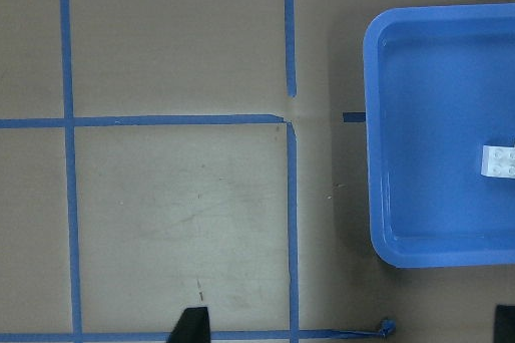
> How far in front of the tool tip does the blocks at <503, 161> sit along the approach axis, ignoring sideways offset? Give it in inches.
The blocks at <503, 161>: 13.0 inches.
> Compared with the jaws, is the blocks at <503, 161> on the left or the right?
Right, judging by the image.
